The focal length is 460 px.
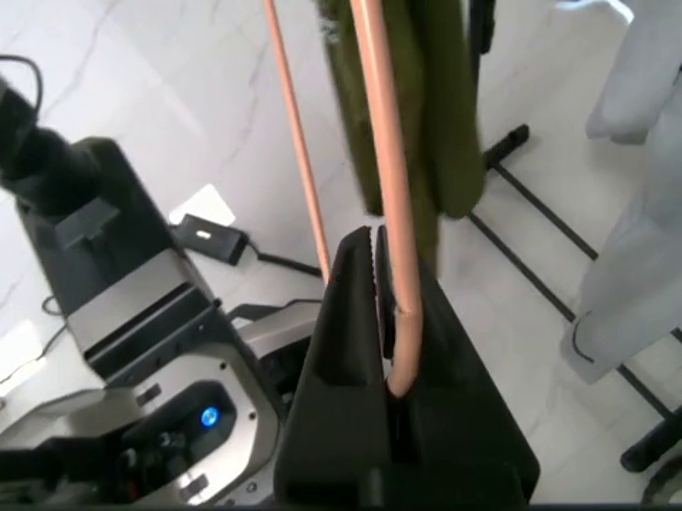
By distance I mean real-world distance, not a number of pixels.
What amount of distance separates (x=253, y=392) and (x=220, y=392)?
0.03 meters

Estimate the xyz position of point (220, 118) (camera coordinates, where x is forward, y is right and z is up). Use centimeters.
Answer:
(144.8, -37.9, 43.6)

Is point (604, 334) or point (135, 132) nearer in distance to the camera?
point (604, 334)

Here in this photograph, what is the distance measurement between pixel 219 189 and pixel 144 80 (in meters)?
0.56

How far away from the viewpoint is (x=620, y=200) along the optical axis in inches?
43.55

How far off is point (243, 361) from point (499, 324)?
2.508 ft

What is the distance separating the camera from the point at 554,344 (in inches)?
40.85

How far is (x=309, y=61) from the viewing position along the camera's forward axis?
1.50 meters

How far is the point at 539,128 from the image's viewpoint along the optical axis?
1.21 metres

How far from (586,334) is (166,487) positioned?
25.96 inches

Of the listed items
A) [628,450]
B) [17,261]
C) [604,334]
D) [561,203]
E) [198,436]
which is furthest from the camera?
[17,261]

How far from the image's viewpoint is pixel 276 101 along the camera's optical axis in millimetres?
1427

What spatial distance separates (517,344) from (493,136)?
0.55 meters

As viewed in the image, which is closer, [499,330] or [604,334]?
[604,334]

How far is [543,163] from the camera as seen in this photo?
3.866ft

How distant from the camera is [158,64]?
5.191 ft

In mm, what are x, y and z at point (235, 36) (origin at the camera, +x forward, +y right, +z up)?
(1555, -360, 750)

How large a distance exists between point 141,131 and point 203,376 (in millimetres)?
1269

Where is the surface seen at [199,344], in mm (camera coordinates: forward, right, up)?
(493, -151, -94)

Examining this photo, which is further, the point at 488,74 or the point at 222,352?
the point at 488,74

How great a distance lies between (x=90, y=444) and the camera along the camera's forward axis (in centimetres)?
36.8

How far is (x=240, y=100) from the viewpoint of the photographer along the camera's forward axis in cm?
145.9

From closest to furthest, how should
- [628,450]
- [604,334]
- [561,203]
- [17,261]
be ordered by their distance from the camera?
[604,334] < [628,450] < [561,203] < [17,261]
